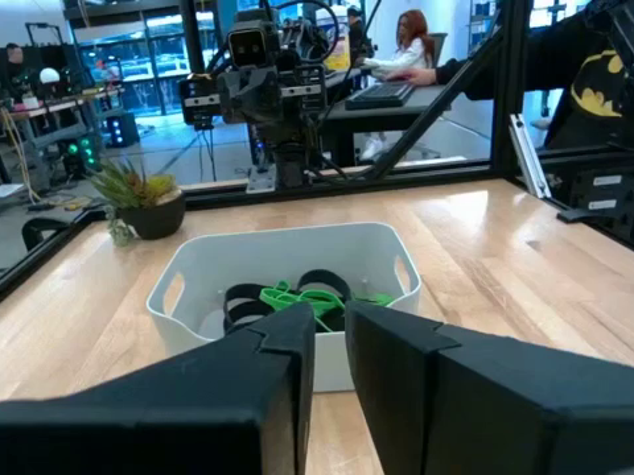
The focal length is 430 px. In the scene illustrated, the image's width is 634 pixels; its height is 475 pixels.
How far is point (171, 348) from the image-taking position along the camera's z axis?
303mm

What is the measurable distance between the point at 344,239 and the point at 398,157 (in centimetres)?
38.2

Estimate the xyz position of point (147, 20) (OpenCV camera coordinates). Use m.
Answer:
(-1.673, -2.140, 4.089)

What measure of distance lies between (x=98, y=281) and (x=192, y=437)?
552 millimetres

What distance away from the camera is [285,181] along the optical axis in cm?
74.8

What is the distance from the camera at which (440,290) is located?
17.33 inches

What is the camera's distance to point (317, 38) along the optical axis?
32.57 inches

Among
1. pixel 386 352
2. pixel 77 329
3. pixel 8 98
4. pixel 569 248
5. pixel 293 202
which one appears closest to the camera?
pixel 386 352

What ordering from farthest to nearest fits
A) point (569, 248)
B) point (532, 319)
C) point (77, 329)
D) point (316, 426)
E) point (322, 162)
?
point (322, 162)
point (569, 248)
point (77, 329)
point (532, 319)
point (316, 426)

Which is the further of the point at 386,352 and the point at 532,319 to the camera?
the point at 532,319

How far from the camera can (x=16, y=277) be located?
0.525m

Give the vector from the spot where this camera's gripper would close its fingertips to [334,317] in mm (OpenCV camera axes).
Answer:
(12, 46, 246)

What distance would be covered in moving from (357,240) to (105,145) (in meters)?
4.707

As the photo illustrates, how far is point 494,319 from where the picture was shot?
1.269 feet

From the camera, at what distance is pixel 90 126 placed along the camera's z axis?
14.052 ft

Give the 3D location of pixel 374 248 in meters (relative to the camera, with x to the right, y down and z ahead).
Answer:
(0.052, 0.011, 0.403)

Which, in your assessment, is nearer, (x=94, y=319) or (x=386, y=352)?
(x=386, y=352)

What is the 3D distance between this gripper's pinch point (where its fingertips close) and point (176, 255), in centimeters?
29.5

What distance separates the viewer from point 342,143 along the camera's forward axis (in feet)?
4.096

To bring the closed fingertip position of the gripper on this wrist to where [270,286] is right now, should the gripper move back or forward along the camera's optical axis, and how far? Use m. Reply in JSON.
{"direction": "forward", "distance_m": 0.288}

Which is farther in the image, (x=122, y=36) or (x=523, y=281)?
(x=122, y=36)

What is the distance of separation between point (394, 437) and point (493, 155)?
0.755 metres

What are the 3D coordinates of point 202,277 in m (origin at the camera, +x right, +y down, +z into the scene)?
(-0.108, 0.038, 0.397)

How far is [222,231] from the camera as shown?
63.4cm

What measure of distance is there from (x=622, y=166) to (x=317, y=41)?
58.1 centimetres

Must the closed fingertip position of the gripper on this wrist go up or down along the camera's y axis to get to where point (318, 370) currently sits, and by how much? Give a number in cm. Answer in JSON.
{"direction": "down", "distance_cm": 7.3}

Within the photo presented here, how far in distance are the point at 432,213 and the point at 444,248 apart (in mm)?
118
